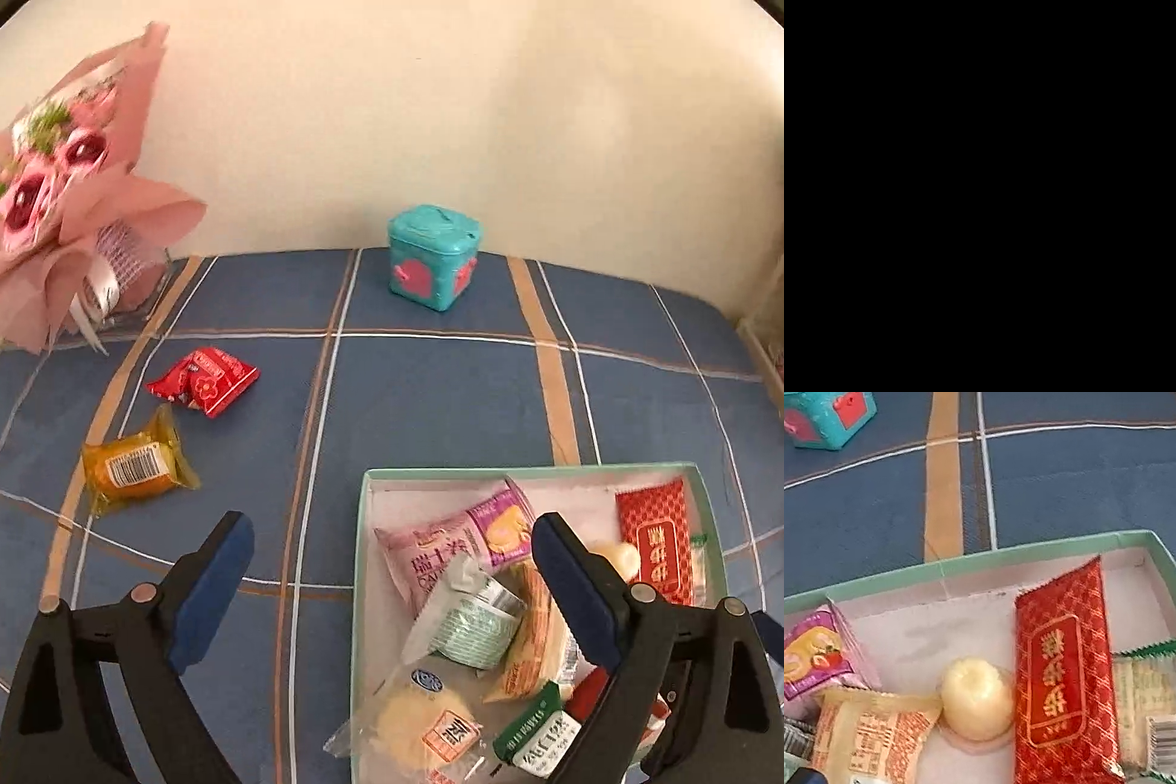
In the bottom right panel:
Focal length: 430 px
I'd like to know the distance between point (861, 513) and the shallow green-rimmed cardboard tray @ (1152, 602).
21.4 cm
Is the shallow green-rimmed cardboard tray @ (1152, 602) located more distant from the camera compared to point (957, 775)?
Yes
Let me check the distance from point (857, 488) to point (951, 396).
14.2 cm
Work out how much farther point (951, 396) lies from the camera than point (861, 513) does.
8.1 cm
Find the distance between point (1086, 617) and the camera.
19.0 cm
